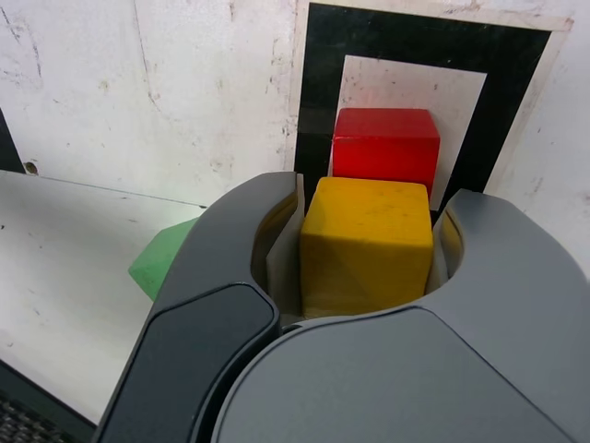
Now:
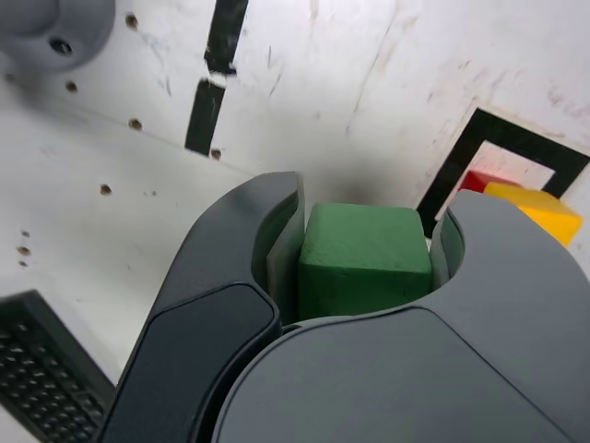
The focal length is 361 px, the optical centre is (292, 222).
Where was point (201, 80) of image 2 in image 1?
out of view
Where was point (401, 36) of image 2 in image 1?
out of view
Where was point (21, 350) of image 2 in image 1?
out of view
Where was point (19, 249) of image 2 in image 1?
out of view
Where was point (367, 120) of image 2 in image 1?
[167, 76]
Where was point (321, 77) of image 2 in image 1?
[80, 34]
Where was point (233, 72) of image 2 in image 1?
out of view
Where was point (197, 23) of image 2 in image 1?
out of view
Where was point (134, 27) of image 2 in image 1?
out of view
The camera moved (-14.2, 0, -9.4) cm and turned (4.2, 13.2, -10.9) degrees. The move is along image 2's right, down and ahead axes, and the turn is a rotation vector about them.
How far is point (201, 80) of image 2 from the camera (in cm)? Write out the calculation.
Same point in image 1: out of view, so can't triangulate
Depth by eye ~ 25.3 cm
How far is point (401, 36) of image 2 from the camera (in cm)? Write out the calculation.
Same point in image 1: out of view, so can't triangulate
Depth by eye ~ 23.2 cm
